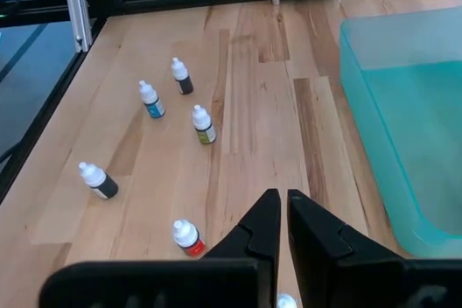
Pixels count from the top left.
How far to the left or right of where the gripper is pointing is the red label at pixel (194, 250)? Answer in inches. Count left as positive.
2.5
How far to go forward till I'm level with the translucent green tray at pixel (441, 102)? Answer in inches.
8.8
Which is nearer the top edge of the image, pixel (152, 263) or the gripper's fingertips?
the gripper's fingertips
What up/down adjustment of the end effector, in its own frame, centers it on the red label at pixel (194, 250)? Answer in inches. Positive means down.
4.0
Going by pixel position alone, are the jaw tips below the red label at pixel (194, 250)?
no
